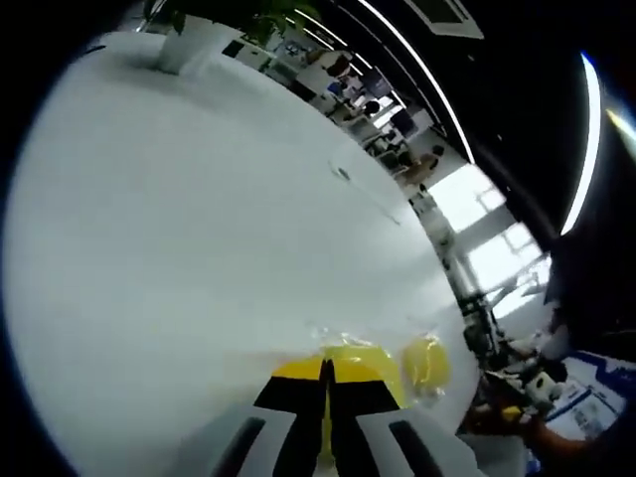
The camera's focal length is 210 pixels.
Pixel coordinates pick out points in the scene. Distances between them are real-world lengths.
Straight-line distance, point [309, 110] to point [389, 134]: 3.1m.
Of point [186, 241] and point [435, 116], the one nearer the lens is point [186, 241].
The distance from the camera to point [309, 110] comes out to 0.6m.
